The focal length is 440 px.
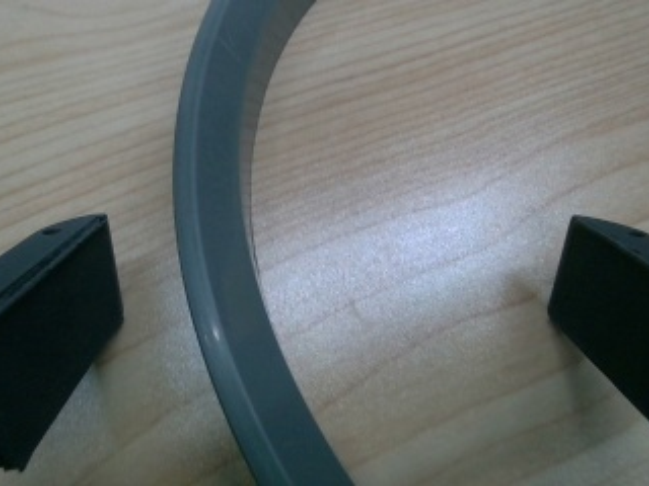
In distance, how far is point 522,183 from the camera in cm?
11.1

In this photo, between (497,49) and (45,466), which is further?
(497,49)

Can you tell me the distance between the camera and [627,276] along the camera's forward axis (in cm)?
7.1

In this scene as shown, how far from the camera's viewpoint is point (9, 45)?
0.392 ft

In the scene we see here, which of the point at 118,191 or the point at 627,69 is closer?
the point at 118,191

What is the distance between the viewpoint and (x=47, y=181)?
0.105 m

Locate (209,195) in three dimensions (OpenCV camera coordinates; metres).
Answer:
(-0.021, -0.009, 0.081)

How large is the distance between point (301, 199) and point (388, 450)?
5.8 centimetres

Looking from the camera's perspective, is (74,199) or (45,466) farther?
(74,199)

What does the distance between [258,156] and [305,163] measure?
0.039 ft

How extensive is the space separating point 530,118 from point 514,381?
69mm

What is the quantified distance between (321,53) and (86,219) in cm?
8.0

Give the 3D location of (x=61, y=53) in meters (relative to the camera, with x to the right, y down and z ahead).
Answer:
(-0.073, -0.053, 0.119)

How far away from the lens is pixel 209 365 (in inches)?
2.73

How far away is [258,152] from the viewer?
0.110 meters

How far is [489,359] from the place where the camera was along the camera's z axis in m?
0.095

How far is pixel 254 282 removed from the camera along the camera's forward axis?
80 millimetres

